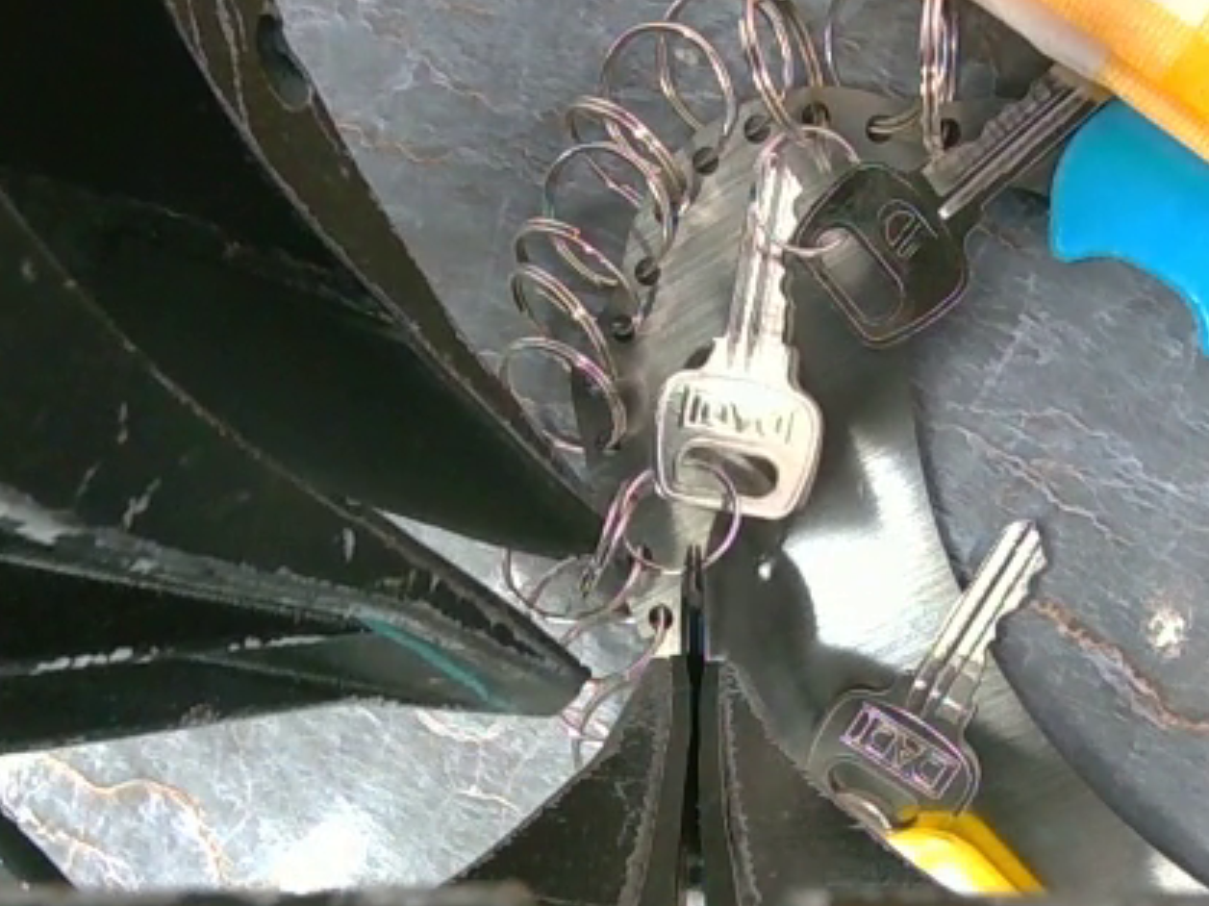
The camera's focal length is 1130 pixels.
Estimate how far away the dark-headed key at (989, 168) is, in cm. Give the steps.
Actual size ≈ 4.5 cm
Opposite edges: (829, 293), (1093, 88)
Size in pixels = √((1093 − 829)² + (293 − 88)²) = 334 px
Distance = focal length × actual size ÷ size in pixels = 1130 × 4.5 ÷ 334 = 15.2 cm
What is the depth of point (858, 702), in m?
0.170
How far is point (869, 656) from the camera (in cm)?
17.1
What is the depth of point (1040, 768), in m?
0.166
